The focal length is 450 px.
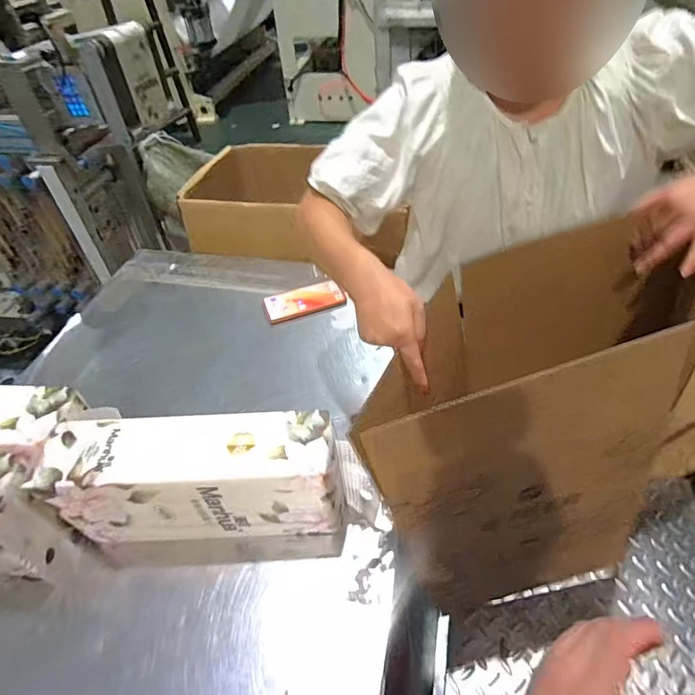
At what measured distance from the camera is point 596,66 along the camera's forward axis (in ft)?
1.58

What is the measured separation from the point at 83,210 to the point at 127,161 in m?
0.30

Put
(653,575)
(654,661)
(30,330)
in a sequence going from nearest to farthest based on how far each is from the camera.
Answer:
1. (654,661)
2. (653,575)
3. (30,330)

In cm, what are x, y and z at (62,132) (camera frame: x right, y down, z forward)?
(-75.7, -57.4, 124.1)

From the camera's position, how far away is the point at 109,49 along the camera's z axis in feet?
3.53

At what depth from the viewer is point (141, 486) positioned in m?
0.51

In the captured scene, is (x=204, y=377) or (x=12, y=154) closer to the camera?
(x=204, y=377)

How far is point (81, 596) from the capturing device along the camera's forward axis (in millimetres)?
615

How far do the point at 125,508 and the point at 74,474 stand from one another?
6.9cm

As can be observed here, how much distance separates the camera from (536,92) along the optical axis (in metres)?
0.52

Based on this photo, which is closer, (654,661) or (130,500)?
(130,500)

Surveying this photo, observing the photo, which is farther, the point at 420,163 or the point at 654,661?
the point at 654,661

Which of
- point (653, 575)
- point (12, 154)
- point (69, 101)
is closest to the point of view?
point (653, 575)

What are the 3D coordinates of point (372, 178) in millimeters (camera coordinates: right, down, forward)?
(36, -234, 619)

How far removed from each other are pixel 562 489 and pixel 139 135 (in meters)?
1.27

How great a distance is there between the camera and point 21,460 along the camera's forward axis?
0.54 m

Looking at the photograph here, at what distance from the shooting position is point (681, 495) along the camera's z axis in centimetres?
91.1

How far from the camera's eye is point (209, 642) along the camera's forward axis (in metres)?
0.54

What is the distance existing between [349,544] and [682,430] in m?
0.94

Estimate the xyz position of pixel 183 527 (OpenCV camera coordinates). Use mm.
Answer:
(-208, 230, 591)

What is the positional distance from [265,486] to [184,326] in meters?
0.47

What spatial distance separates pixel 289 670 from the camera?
506 mm

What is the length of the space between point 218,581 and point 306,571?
11.0cm
